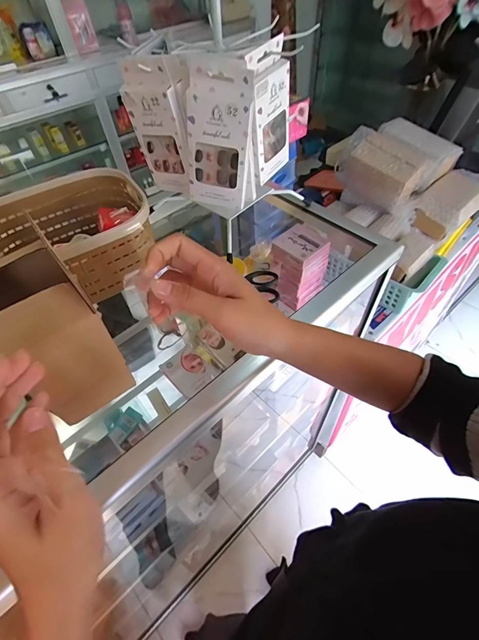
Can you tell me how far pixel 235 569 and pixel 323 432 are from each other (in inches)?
20.61

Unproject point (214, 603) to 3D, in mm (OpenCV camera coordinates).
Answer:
(-79, 901, 1034)

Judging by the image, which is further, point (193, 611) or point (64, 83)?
point (64, 83)

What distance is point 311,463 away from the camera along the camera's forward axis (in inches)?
50.25

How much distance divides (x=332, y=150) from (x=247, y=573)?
1.414m

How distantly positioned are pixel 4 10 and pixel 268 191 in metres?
1.655

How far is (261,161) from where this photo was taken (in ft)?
1.352

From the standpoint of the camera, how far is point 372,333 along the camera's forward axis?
669 millimetres

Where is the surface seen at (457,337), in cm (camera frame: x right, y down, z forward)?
(105.9, 8.6, 157.8)

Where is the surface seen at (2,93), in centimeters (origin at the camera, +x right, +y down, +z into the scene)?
(-90.9, -86.8, 124.9)

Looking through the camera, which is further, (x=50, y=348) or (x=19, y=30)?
(x=19, y=30)

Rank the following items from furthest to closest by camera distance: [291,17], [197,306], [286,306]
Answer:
[291,17] → [286,306] → [197,306]

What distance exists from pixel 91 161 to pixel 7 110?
0.447 m

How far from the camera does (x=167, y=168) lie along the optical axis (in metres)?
0.417

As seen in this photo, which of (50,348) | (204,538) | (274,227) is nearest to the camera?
(50,348)

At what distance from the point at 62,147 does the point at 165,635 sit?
1.943 meters

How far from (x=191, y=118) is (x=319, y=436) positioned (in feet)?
3.523

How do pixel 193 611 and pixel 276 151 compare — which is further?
pixel 193 611

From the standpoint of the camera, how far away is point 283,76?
0.372 metres

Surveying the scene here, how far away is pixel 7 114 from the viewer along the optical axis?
129.3cm

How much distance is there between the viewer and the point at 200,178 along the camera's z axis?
393 mm

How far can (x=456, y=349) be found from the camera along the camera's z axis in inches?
61.51

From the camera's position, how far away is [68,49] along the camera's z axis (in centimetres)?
139.9
